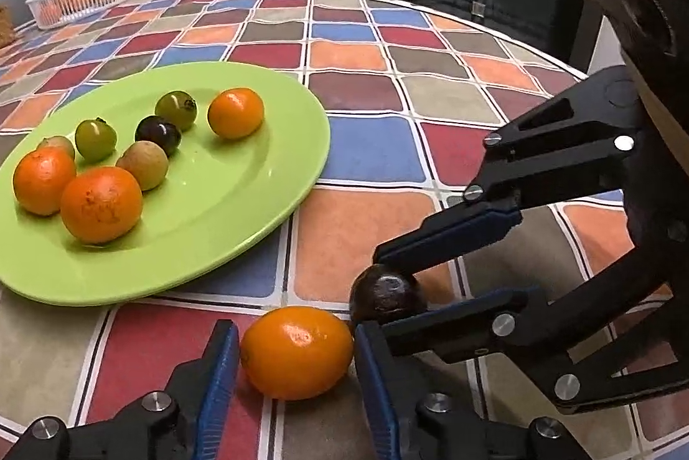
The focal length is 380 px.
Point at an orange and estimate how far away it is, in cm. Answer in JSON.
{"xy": [297, 352], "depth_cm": 11.1}
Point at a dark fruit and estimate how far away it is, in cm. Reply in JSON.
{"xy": [386, 293], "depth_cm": 12.9}
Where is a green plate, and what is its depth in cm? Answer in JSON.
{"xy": [238, 209], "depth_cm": 17.2}
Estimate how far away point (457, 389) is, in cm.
12.4
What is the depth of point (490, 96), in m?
0.273
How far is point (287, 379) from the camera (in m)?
0.110
